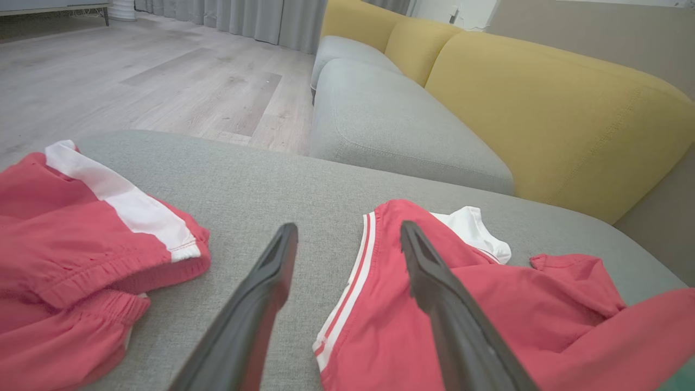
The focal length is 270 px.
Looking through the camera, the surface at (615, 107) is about 58.7 centimeters away.
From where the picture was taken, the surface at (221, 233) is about 25.3 centimeters away.
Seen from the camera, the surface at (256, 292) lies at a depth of 7.2 centimeters.
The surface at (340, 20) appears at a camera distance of 243.7 centimeters.
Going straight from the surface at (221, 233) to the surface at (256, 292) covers 20.6 centimeters.
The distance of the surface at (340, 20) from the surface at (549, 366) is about 291.9 centimeters.
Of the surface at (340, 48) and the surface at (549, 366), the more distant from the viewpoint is the surface at (340, 48).
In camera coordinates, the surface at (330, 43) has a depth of 195.9 centimeters.
